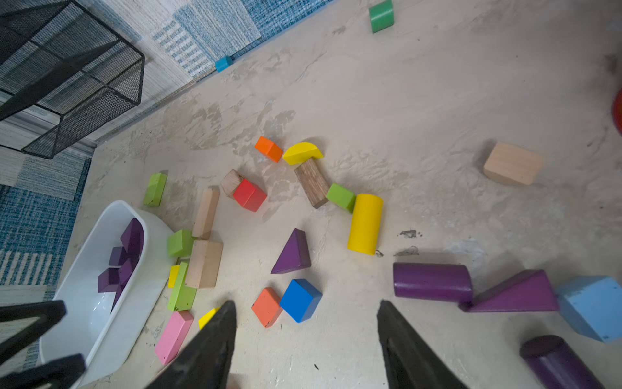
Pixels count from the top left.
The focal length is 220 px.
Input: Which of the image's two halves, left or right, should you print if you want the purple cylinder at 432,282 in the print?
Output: right
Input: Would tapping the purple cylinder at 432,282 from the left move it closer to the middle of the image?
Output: no
